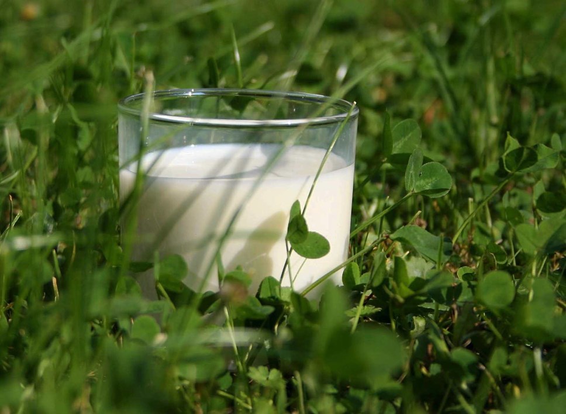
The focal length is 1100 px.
From the camera's viewpoint, the closer of the white milk at pixel column 260, row 219 and the glass rim is the white milk.
The estimated depth of the green leaf at pixel column 423, row 242 from the camera is 36 cm.
The glass of milk at pixel column 235, row 180 is at a depth of 35 cm.
The point at column 324, row 171 has a depth from the camera of 37 cm.
The distance from the camera to the point at column 192, row 268 is 35 cm.
The actual distance between the point at column 320, row 186 and the glass rim at pixel column 242, row 93 is close to 6 cm.
